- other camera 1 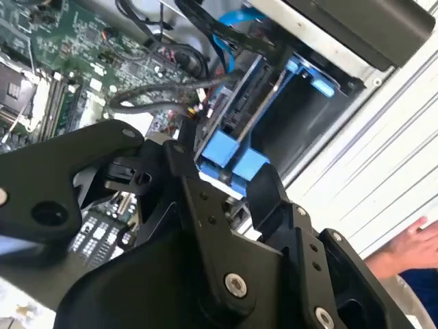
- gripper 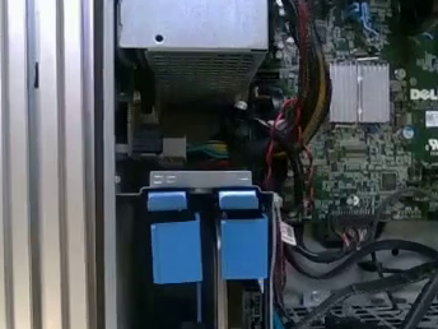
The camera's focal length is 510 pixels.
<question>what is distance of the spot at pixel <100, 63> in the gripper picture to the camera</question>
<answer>206 mm.</answer>
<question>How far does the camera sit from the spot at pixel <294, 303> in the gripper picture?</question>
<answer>365 mm.</answer>
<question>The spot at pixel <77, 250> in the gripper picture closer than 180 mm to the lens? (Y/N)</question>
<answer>N.</answer>
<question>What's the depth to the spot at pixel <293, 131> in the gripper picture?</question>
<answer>297 mm.</answer>
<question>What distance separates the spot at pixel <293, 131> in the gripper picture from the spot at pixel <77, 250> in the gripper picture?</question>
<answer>185 mm.</answer>
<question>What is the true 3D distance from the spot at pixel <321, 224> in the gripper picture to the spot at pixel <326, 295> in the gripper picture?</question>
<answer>54 mm.</answer>
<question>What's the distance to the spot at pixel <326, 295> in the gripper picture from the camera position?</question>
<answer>366 mm.</answer>
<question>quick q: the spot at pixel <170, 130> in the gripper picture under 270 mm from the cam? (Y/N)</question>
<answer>N.</answer>
